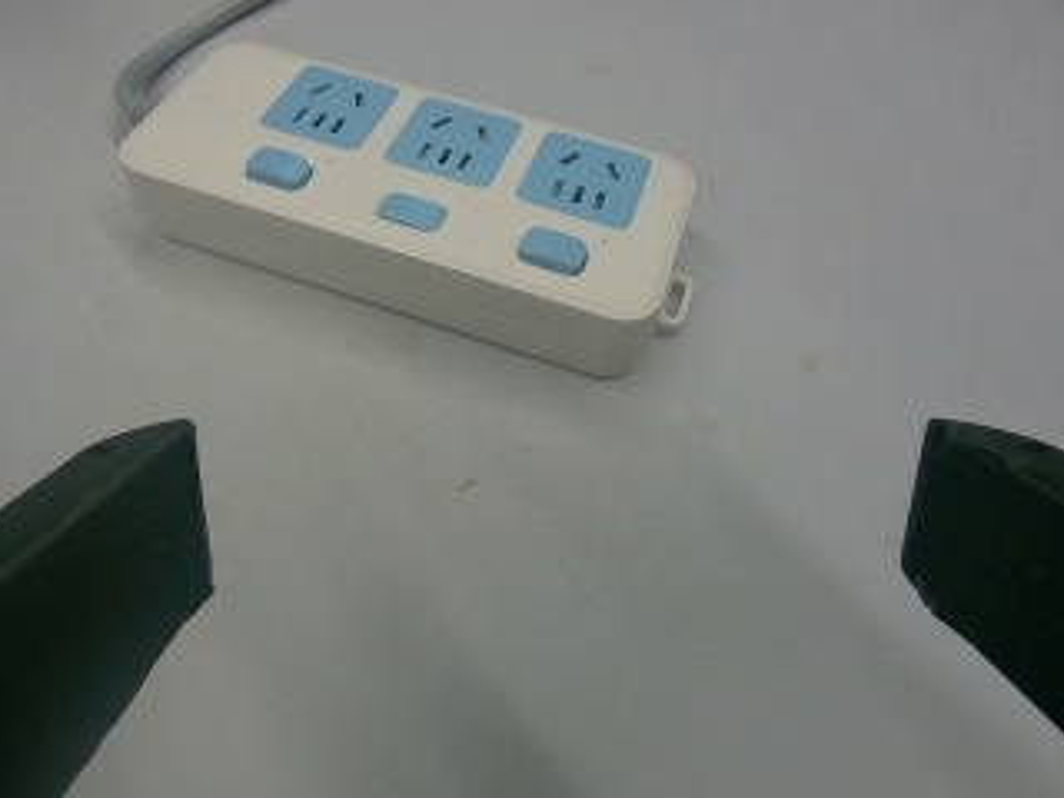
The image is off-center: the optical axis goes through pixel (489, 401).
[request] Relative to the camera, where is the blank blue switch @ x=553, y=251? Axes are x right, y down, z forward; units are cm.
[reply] 1.7, -4.0, 19.4
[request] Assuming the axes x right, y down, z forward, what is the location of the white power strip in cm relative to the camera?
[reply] -1.9, -5.6, 20.4
